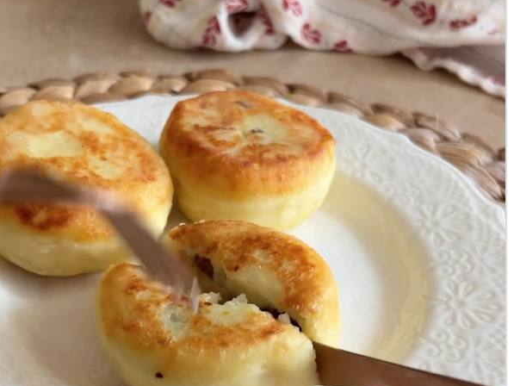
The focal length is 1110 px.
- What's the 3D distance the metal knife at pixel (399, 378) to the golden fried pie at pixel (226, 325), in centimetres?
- approximately 6.4 centimetres
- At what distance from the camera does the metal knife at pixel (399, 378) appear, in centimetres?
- approximately 35.7 centimetres
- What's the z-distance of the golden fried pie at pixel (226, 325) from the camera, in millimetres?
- approximately 383 millimetres
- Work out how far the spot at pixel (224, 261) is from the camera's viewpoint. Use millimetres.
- approximately 413 millimetres
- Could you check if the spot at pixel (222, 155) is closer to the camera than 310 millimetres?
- nope
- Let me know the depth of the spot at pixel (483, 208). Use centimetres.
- approximately 46.6 centimetres
